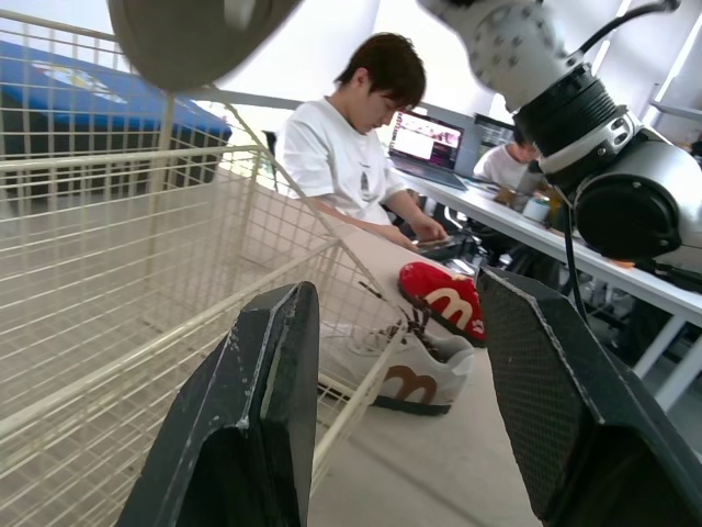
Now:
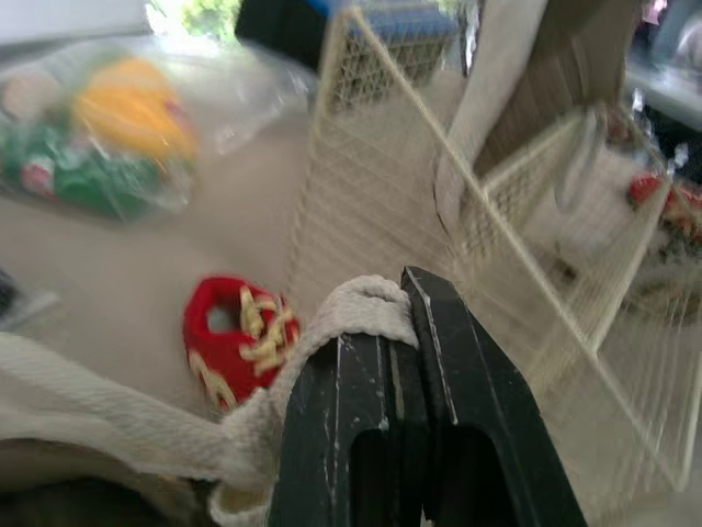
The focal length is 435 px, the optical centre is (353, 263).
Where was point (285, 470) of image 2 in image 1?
on the gripper
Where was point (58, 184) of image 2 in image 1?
out of view
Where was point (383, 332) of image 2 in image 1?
moved
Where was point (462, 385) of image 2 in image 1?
on the gripper
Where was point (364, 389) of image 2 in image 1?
on the gripper
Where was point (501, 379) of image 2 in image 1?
on the gripper
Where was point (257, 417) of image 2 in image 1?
moved
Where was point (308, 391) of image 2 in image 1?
on the gripper
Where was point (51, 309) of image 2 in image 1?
out of view
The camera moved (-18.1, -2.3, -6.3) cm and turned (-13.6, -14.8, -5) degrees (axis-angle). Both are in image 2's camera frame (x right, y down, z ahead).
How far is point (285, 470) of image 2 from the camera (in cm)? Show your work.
Match in image 1: it moves with the camera, so can't triangulate
Depth ≈ 5.5 cm
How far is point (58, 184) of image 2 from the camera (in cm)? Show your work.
Match in image 1: out of view, so can't triangulate
Depth ≈ 33.4 cm
